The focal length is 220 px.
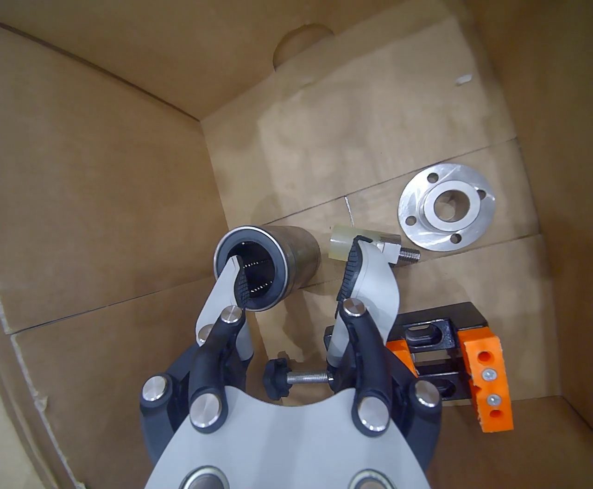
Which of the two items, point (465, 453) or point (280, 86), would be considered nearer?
point (465, 453)

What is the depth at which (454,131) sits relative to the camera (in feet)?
0.45

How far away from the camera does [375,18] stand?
0.466 ft

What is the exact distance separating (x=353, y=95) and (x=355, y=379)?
0.18m

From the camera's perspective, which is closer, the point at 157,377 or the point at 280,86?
the point at 157,377

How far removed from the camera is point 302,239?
15.9 cm

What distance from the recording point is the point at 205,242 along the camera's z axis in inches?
7.19

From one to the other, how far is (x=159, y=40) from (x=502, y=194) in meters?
0.24

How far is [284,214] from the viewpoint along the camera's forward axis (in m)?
0.19

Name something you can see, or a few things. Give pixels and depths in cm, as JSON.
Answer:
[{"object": "flat silver flange", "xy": [445, 205], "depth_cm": 14.6}, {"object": "small threaded fitting", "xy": [341, 241], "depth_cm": 16.0}, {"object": "dark cylindrical bearing", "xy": [297, 260], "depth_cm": 13.9}, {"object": "black-and-orange clamp", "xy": [481, 356], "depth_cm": 11.2}]

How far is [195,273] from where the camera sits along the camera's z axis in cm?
16.6

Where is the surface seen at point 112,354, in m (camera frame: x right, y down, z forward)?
(-0.087, 0.050, 0.108)

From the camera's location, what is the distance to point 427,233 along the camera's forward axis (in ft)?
0.49

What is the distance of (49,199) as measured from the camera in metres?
0.10

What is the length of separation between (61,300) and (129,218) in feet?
0.18

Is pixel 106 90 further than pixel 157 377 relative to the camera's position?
Yes

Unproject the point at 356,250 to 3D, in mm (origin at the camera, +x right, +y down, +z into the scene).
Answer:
(30, 1, 101)

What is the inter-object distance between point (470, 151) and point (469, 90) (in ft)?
0.13
